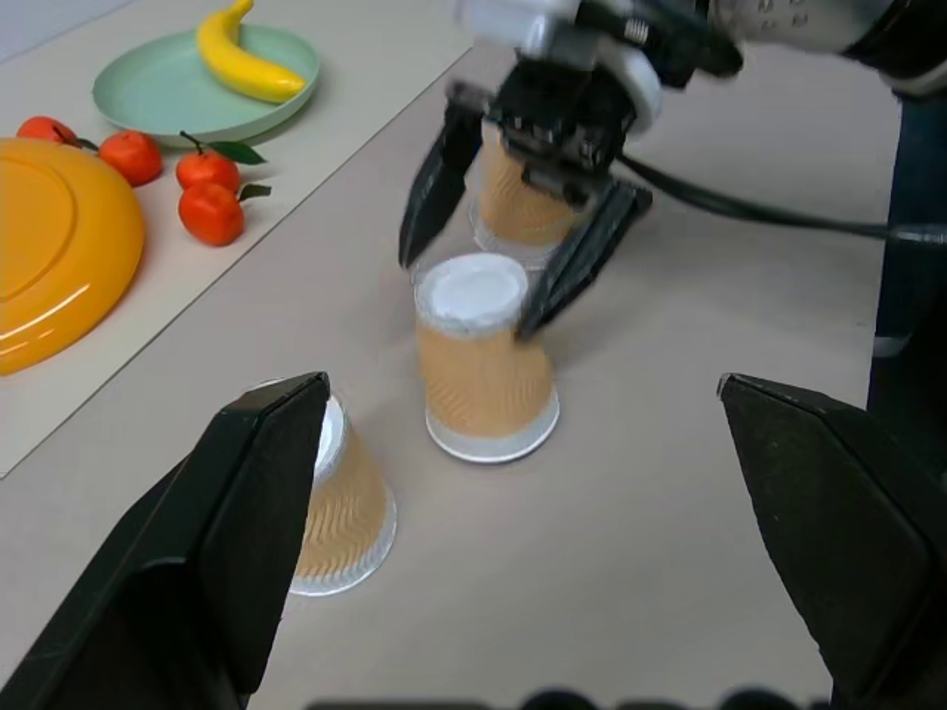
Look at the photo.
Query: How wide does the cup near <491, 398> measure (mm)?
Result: 57 mm
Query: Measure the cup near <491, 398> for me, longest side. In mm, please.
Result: 103 mm
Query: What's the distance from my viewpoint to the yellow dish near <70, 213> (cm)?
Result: 36.0 cm
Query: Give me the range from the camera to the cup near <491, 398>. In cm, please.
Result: 27.0 cm
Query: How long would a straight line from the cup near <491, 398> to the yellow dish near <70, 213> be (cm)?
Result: 29.8 cm
